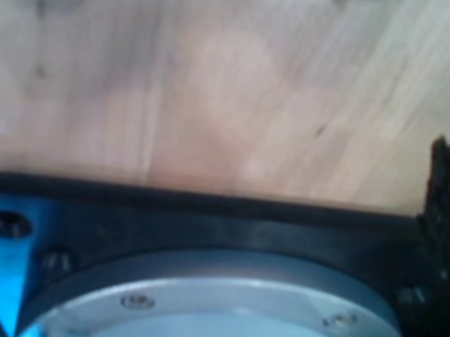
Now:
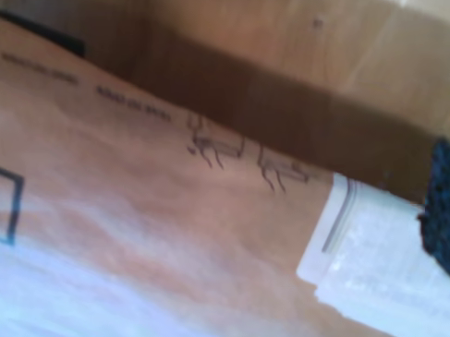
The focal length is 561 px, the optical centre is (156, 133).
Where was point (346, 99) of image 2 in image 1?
out of view
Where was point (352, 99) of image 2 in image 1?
out of view
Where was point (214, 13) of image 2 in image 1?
out of view
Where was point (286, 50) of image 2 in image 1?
out of view
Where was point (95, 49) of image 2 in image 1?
out of view
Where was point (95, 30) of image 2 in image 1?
out of view
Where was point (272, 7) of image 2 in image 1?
out of view
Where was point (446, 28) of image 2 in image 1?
out of view
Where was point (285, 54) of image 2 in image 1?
out of view
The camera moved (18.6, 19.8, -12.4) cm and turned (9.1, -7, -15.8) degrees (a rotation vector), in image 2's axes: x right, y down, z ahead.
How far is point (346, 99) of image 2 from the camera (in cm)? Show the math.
In image 1: out of view, so can't triangulate
Depth by eye ≈ 25.6 cm
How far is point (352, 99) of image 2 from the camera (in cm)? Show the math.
In image 1: out of view, so can't triangulate
Depth by eye ≈ 25.5 cm
